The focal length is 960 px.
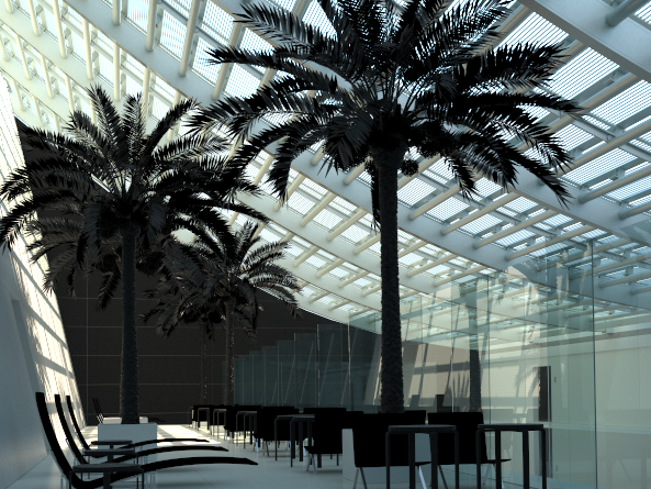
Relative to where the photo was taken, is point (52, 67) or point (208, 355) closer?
point (52, 67)

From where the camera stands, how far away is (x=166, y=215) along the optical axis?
1778 cm

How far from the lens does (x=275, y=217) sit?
1206 inches

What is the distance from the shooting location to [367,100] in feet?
38.4

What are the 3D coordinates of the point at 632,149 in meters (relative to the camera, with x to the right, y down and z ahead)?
(5.34, -1.63, 16.62)

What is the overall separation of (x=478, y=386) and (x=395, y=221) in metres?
2.43

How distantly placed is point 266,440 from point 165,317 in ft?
81.5

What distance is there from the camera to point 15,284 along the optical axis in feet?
69.2

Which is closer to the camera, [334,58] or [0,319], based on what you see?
[334,58]

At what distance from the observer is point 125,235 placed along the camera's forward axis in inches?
695

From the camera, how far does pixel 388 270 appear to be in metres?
12.6

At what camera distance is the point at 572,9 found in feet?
43.2

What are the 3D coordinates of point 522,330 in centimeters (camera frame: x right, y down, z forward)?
(232, 101, 1118)

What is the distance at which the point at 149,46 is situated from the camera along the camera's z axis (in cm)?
2404

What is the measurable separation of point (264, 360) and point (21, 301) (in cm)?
892

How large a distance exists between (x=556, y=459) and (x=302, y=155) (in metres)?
16.5

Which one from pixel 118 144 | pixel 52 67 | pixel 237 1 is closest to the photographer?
pixel 118 144

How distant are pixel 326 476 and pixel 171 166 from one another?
6.27 m

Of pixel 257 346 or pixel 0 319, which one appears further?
pixel 257 346

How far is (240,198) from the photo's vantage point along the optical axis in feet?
100

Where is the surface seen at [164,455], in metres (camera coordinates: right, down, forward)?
(-3.11, 4.06, 18.30)

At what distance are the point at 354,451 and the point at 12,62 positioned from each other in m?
28.8

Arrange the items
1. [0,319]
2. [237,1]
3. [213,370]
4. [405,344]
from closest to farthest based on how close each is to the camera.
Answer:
[405,344]
[0,319]
[237,1]
[213,370]
